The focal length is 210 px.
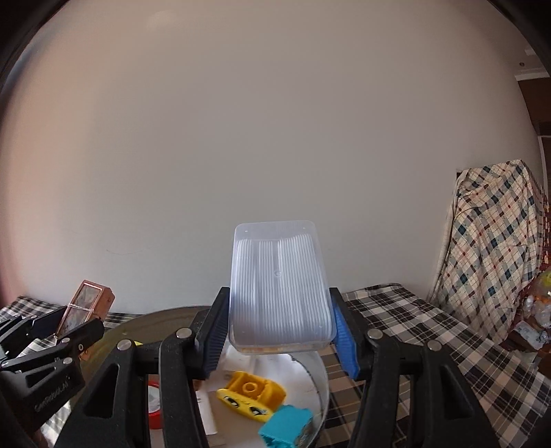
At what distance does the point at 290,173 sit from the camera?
35.3cm

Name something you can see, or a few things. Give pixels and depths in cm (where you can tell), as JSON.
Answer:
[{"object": "red tape roll", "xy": [155, 403]}, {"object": "yellow brick", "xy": [252, 396], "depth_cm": 14.8}, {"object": "brown box", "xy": [86, 306]}, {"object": "tray", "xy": [138, 320], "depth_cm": 22.2}, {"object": "blue brick", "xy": [285, 427]}]

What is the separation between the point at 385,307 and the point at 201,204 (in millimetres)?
388

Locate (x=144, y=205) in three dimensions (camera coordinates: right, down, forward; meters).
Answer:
(-0.236, -0.057, 0.320)

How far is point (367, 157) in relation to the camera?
372mm

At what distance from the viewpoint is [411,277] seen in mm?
456

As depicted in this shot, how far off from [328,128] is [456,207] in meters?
0.43

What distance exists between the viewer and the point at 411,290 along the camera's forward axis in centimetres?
46.6

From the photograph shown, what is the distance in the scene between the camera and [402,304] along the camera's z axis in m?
0.36

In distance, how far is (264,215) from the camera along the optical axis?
1.182 feet

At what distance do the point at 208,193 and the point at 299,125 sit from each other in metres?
0.20

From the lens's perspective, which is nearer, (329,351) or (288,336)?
(288,336)

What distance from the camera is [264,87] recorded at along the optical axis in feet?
1.02

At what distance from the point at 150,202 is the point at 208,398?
0.32m

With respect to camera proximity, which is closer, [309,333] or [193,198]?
[309,333]

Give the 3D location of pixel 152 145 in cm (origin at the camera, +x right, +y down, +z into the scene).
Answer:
(-22.1, -16.2, 30.1)

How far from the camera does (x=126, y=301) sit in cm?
34.0

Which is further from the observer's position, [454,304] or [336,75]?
[454,304]
